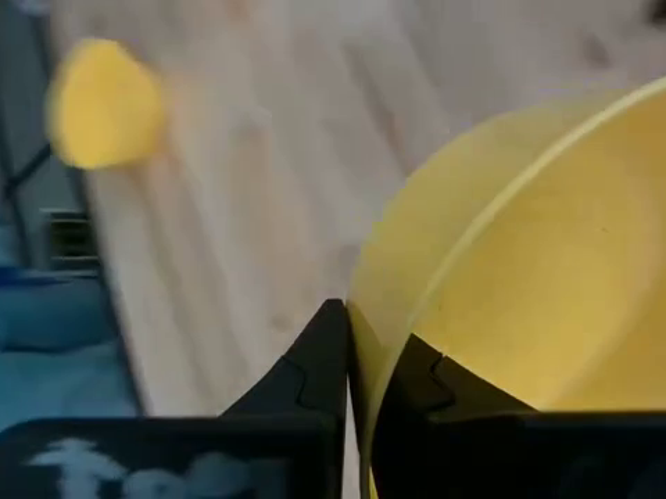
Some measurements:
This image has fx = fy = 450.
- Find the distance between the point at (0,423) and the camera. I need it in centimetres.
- It's about 67.8 centimetres away.
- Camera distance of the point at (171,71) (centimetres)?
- The depth is 41.8 centimetres.
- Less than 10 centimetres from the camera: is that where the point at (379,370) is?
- yes
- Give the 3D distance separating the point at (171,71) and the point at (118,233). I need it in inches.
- I'd say 6.7 inches.
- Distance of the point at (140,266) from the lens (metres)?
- Approximately 0.437 metres.
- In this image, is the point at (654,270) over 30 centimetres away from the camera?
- no
